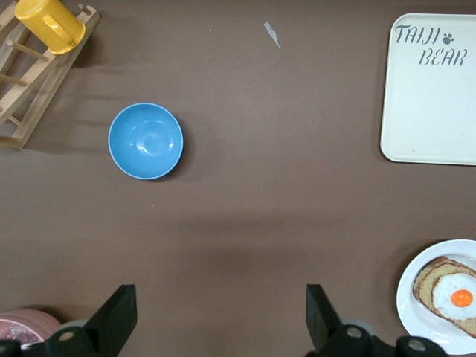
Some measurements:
**which way to nudge the arm for the glossy blue bowl at (x=146, y=140), left or right
Reply in plain English.**
The glossy blue bowl at (x=146, y=140)? left.

**Report the glossy blue bowl at (x=146, y=140)'s offset above or below the gripper's aim line in the gripper's frame. Report lengths in millimeters. Reply in plain English.**
It's 106 millimeters up.

**With 600 millimeters more along my pointing direction, would I still be short of the glossy blue bowl at (x=146, y=140)? Answer yes or no.**
No

